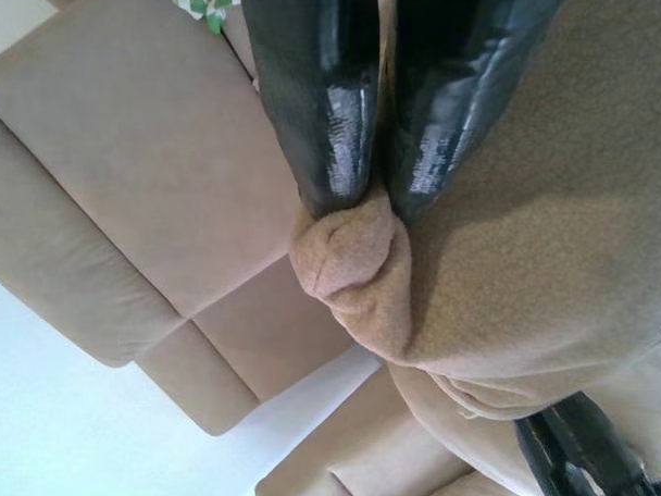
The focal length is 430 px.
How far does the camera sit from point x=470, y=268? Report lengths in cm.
10.5
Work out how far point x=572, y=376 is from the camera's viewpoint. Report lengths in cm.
13.1
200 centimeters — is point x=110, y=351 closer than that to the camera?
yep
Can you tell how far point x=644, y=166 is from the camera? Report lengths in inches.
3.7
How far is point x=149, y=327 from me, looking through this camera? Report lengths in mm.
926
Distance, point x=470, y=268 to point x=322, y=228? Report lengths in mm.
44
